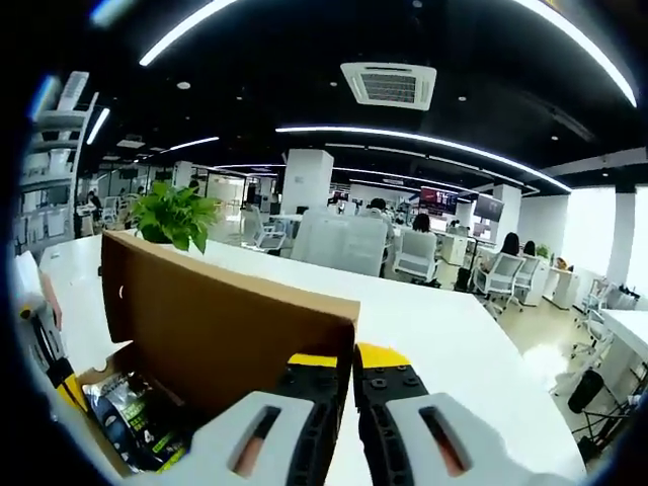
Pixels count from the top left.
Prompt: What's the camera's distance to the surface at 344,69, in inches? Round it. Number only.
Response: 63

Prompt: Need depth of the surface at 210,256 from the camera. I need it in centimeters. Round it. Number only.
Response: 87

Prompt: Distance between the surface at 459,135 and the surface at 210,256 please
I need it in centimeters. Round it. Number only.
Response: 385

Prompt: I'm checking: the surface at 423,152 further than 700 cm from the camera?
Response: no

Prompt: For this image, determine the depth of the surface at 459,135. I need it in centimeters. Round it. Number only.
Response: 287

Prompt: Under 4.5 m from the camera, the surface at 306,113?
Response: yes

